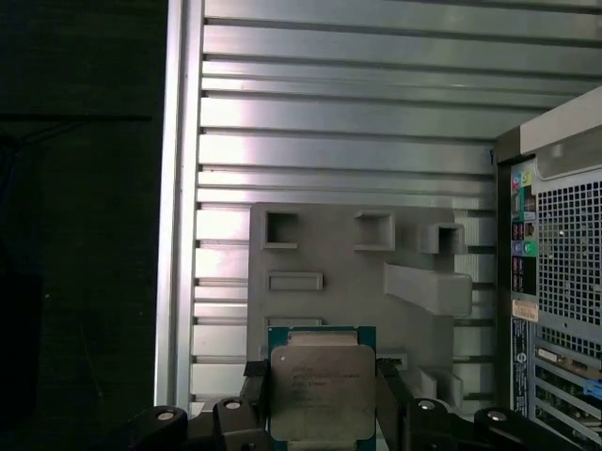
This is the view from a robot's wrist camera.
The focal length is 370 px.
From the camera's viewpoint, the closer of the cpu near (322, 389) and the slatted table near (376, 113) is the cpu.
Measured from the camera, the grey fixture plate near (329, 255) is 0.390 m away.
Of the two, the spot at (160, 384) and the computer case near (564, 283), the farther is the spot at (160, 384).
